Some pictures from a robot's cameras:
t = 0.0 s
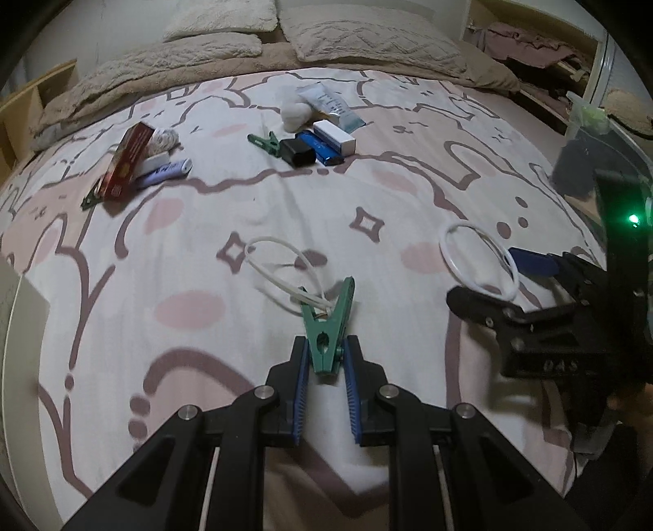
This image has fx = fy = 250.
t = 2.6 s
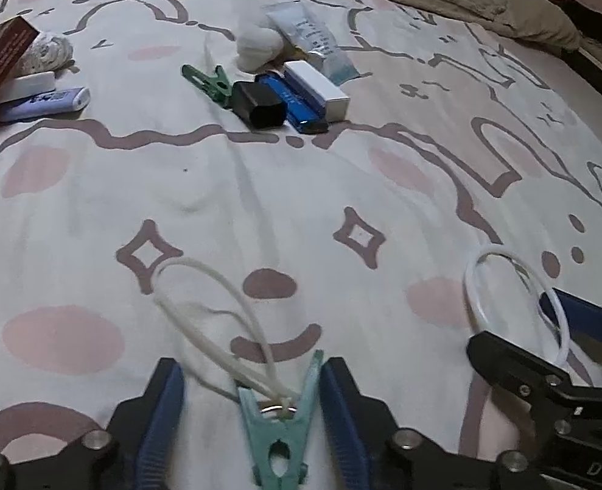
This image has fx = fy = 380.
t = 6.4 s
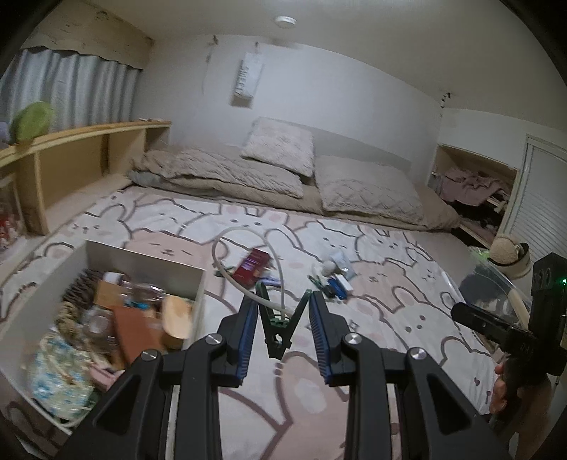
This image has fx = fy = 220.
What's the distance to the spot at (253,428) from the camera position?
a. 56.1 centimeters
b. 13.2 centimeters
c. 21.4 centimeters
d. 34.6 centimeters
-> c
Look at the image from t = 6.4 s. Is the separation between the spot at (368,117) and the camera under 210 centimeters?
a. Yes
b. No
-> a
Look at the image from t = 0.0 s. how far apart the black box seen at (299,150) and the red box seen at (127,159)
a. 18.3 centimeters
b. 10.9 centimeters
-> a
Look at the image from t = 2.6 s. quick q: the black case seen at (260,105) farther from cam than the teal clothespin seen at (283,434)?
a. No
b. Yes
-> b
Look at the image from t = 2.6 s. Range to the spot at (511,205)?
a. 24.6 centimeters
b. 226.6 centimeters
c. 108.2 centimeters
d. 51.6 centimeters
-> a
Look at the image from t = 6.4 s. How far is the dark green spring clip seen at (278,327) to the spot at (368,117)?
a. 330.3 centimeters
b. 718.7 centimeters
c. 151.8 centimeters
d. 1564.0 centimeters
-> c
